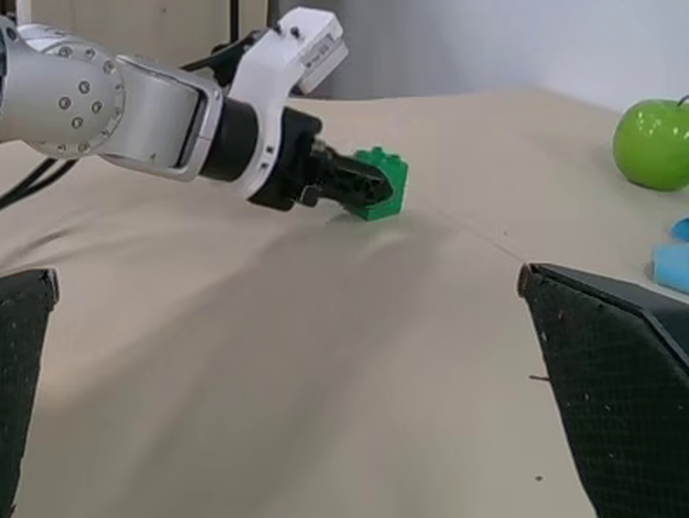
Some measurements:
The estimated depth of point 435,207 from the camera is 50.3 cm.
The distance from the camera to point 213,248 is 39.9 cm.
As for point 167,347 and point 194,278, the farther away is point 194,278.
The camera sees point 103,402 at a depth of 27.0 cm.
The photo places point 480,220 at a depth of 48.8 cm.
